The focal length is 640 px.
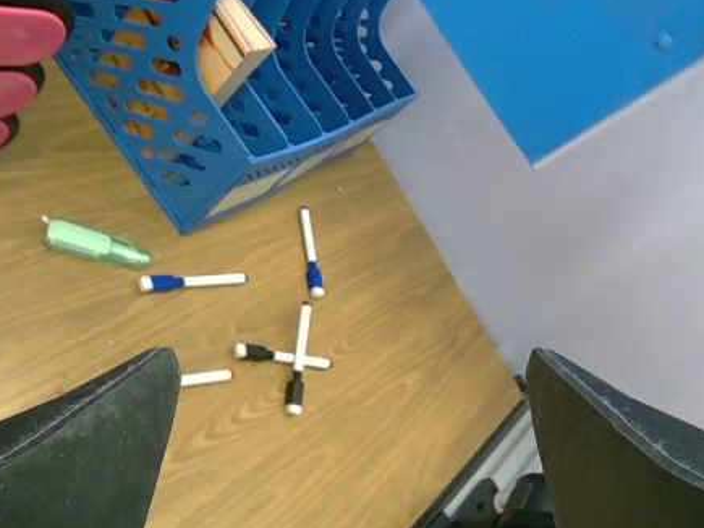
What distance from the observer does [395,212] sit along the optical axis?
33.66 inches

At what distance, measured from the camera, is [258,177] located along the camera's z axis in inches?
22.74

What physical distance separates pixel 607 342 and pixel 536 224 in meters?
0.185

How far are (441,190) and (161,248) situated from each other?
1.474 feet

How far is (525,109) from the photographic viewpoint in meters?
0.430

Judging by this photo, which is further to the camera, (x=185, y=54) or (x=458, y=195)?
(x=458, y=195)

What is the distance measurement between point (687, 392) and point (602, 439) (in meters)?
0.804

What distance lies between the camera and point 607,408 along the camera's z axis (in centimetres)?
10.1

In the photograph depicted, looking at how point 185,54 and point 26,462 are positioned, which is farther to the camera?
point 185,54

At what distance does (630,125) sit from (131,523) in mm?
747

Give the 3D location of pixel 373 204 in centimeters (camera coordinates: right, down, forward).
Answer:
(2.8, -7.6, 82.9)

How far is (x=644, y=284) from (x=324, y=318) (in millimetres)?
410

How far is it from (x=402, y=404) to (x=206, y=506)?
26.3cm

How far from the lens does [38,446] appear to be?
90 mm

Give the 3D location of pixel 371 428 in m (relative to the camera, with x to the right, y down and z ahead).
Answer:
(0.021, 0.171, 0.656)

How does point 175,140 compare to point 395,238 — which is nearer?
point 175,140

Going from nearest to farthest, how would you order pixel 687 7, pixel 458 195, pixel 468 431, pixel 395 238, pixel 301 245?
1. pixel 687 7
2. pixel 301 245
3. pixel 468 431
4. pixel 395 238
5. pixel 458 195

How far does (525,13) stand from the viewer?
0.410 m

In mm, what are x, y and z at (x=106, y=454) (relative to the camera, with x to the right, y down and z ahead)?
(-43, 33, 112)

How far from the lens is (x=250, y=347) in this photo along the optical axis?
0.586 meters

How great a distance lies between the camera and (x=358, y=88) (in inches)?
27.61

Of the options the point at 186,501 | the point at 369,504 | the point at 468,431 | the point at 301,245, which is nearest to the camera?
the point at 186,501

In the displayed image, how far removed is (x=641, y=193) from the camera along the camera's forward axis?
0.749m
